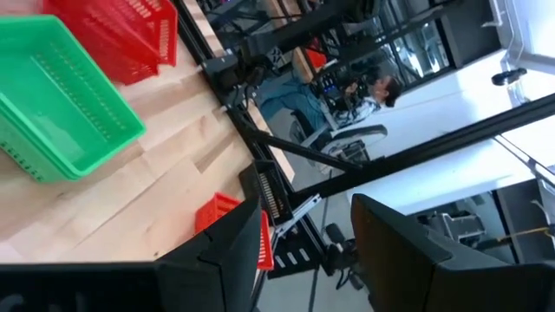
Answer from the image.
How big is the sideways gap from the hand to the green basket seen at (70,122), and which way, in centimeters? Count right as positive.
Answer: -26.5
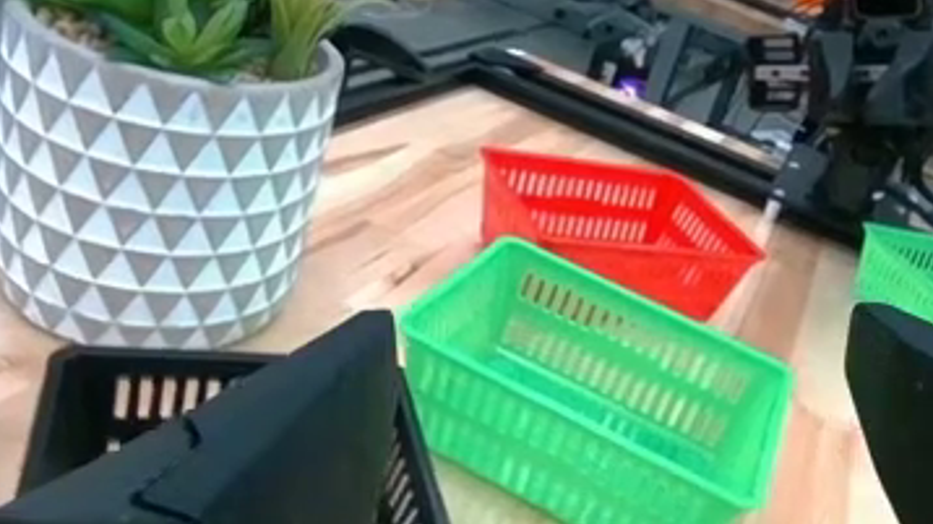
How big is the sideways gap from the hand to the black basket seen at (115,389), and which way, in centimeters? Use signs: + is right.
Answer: -15.0
